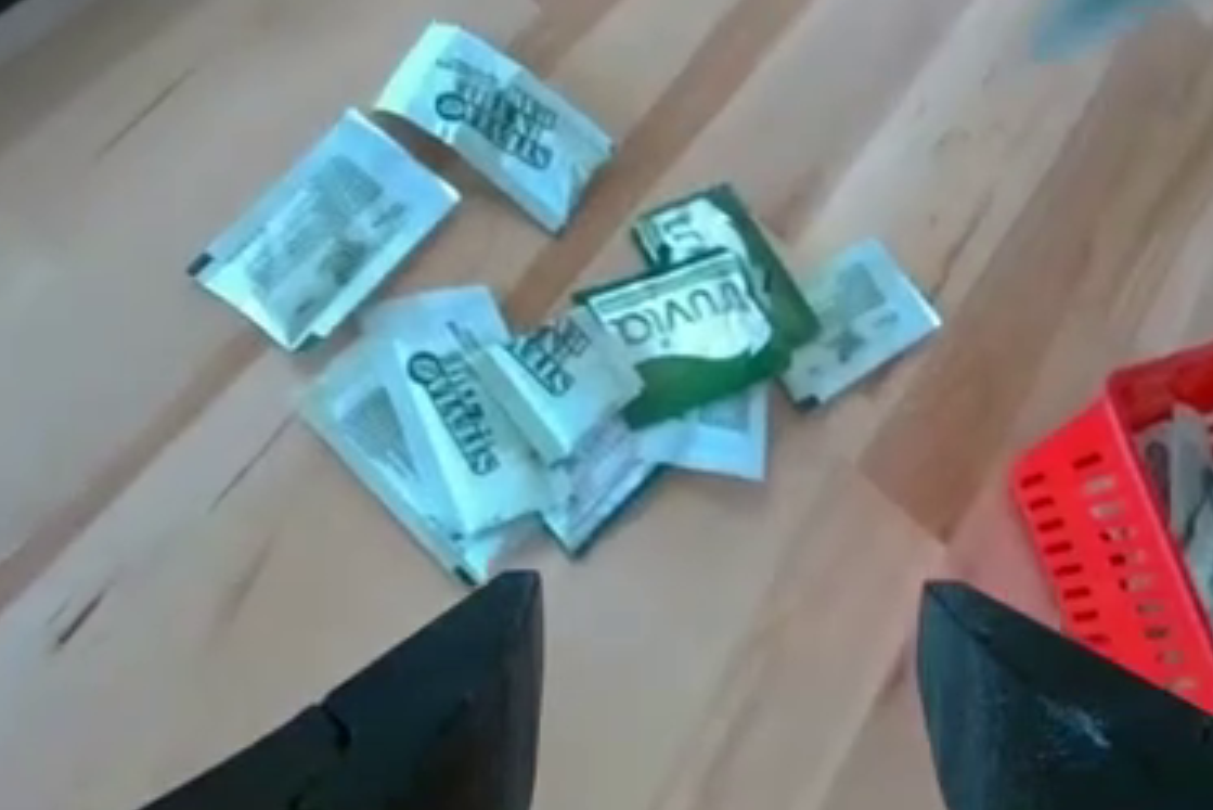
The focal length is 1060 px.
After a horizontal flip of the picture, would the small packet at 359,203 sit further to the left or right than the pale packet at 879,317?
right
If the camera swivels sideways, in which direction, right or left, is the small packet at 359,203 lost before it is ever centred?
right
